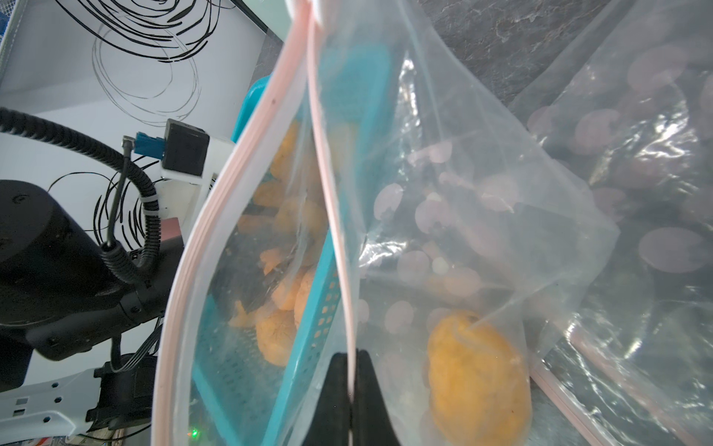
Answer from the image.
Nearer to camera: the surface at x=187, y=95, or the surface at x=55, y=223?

the surface at x=55, y=223

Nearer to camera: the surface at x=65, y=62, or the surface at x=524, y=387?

the surface at x=524, y=387

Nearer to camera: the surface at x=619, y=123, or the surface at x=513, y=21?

the surface at x=619, y=123

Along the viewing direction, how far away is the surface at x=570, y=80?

8.0 in

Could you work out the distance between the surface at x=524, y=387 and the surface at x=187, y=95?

31.2 in

